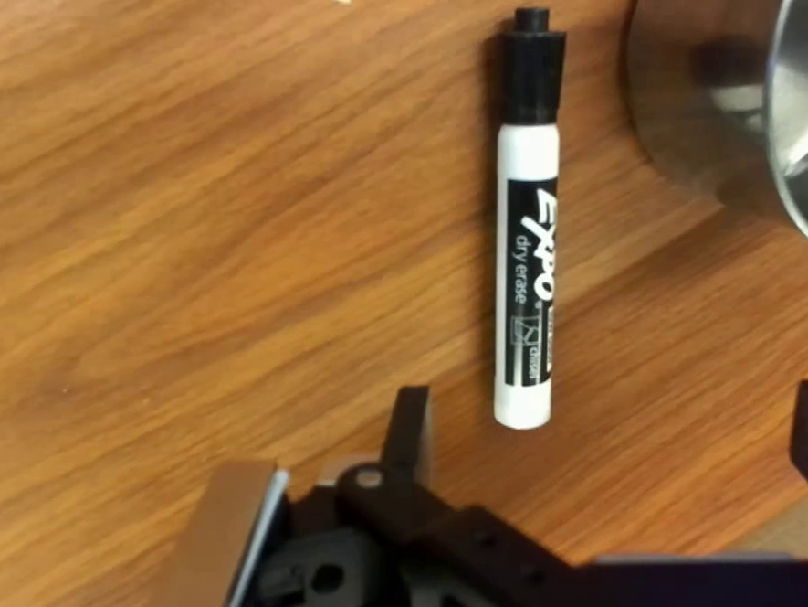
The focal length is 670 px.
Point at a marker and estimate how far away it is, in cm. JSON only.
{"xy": [533, 47], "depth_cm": 16.8}
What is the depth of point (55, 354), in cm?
17.1
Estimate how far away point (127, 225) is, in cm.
16.5
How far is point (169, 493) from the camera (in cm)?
19.7
